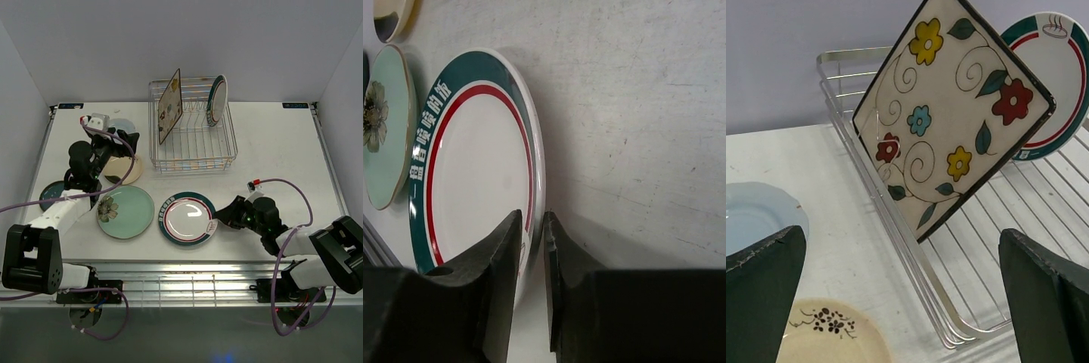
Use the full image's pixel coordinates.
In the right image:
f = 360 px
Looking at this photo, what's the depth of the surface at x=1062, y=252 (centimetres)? 45.3 centimetres
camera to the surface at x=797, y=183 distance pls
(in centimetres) 46.4 centimetres
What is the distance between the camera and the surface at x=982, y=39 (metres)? 0.340 metres
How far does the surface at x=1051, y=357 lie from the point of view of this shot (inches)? 3.6 inches
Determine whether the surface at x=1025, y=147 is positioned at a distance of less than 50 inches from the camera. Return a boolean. true
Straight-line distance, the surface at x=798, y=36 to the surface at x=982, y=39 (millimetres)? 246 millimetres
